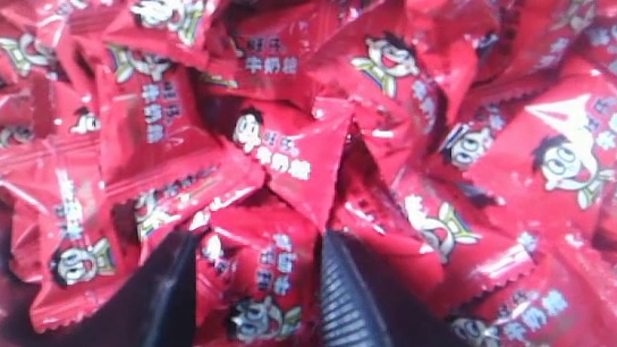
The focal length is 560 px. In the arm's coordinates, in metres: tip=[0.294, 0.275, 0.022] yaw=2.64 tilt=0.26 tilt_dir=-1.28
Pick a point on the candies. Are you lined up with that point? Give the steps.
Candies: pixel (262, 309)
Where the gripper would land: (260, 269)
Error right in the image ≈ 0.000 m
Error up in the image ≈ -0.009 m
Image right, in the arm's axes = (cos(yaw), sin(yaw)) = (cos(2.64), sin(2.64)) = (-0.877, 0.481)
Image up, in the arm's axes = (-sin(yaw), cos(yaw)) = (-0.481, -0.877)
Move = error right · image right + error up · image up = 0.000 · (-0.877, 0.481) + (-0.009) · (-0.481, -0.877) = (0.004, 0.008) m
Goal = tip + move = (0.294, 0.275) + (0.004, 0.008) = (0.298, 0.283) m
Distance to move = √(0.004² + 0.008²) = 0.009 m
Lined up (within 0.02 m)? 0.009 < 0.02, so yes
